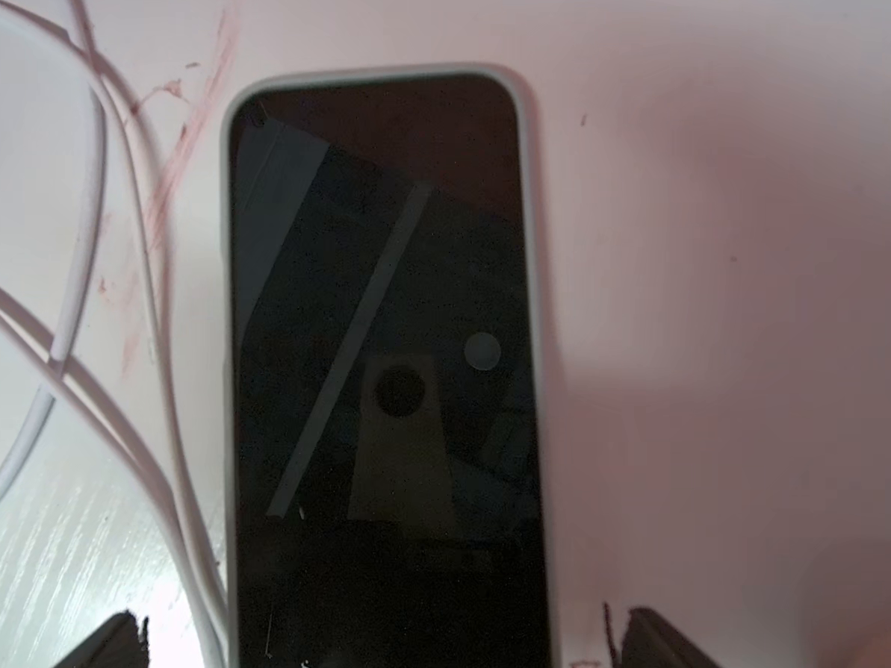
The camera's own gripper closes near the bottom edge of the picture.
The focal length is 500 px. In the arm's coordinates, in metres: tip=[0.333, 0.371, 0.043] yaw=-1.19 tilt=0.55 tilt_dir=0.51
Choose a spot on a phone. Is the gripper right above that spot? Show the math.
Phone: pixel (390, 648)
Spot straight below the gripper: (383, 600)
Offset right in the picture ≈ 0.001 m
Offset up in the picture ≈ -0.010 m
Picture right, in the arm's axes = (cos(yaw), sin(yaw)) = (cos(-1.19), sin(-1.19)) = (0.372, -0.928)
Picture up, in the arm's axes = (-sin(yaw), cos(yaw)) = (0.928, 0.372)
Move = offset right × picture right + offset up × picture up = 0.001 × (0.372, -0.928) + (-0.010) × (0.928, 0.372) = (-0.009, -0.005) m
Target = tip + move = (0.333, 0.371) + (-0.009, -0.005) = (0.324, 0.366) m
Distance to move = √((-0.009)² + (-0.005)²) = 0.010 m
Lined up (within 0.02 m)? 0.010 < 0.02, so yes
